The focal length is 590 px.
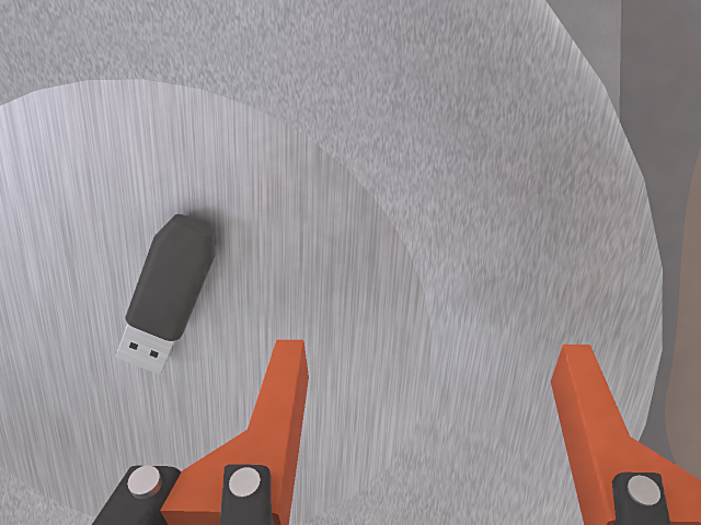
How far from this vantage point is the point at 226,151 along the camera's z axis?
5.29 inches

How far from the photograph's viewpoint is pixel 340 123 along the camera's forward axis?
12.8 cm

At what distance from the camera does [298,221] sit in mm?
140

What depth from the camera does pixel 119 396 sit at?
0.543 ft

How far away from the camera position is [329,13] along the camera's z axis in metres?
0.113

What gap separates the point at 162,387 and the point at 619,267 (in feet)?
0.392

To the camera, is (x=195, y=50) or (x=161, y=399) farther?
(x=161, y=399)

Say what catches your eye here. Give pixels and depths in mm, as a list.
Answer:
- plate (332, 228): 141 mm
- USB stick (167, 292): 142 mm

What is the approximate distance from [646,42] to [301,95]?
0.074 meters

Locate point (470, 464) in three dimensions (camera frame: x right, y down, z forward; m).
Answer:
(0.033, 0.055, 0.161)

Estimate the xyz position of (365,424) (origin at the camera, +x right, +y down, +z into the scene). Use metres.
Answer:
(0.004, 0.045, 0.165)

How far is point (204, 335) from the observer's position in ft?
0.510

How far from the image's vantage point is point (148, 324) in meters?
0.146

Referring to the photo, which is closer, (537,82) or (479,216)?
(537,82)

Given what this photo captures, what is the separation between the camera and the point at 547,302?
0.442ft

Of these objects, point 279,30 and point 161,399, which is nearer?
point 279,30

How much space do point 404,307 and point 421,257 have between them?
0.015 meters

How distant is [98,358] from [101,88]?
71 millimetres
